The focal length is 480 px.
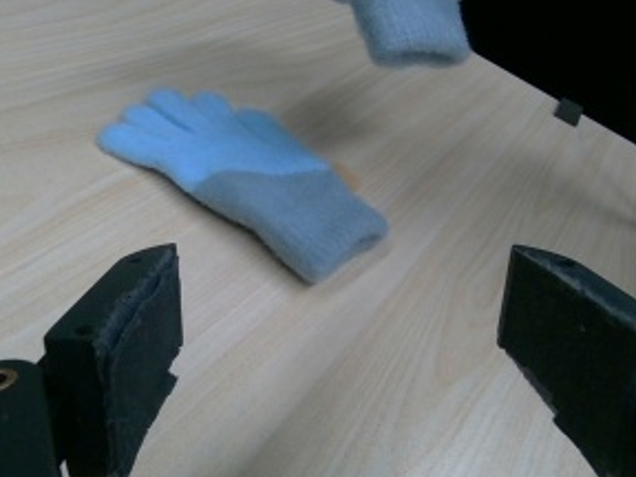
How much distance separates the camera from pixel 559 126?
0.40m

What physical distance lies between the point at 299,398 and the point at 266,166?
0.354 feet

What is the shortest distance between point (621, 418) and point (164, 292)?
7.6cm

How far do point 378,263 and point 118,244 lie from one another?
0.11 meters

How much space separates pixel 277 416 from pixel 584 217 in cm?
24.5

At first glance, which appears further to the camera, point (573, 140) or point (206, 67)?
point (573, 140)

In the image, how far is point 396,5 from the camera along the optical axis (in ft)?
0.59

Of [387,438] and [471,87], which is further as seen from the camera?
[471,87]

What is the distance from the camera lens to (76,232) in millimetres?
178

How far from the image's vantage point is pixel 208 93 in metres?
0.26

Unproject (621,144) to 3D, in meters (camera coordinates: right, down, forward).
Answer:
(0.253, -0.078, 0.408)

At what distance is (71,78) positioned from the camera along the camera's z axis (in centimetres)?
24.2

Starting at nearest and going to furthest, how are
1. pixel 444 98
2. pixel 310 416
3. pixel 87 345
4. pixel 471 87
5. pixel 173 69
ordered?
pixel 87 345 → pixel 310 416 → pixel 173 69 → pixel 444 98 → pixel 471 87

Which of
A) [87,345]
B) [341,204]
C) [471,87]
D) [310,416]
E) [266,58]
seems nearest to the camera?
[87,345]

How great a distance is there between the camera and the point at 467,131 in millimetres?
339

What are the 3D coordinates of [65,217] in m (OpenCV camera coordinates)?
(-0.098, -0.008, 0.182)

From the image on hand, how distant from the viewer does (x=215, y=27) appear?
0.33 meters

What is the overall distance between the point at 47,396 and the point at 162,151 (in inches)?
6.36

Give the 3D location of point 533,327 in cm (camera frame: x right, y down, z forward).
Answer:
(4.0, 1.7, 9.1)

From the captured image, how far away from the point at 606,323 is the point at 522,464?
121mm

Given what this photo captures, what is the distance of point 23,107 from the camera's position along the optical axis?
8.51 inches

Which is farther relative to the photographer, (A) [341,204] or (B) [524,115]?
(B) [524,115]

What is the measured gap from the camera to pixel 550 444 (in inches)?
7.10
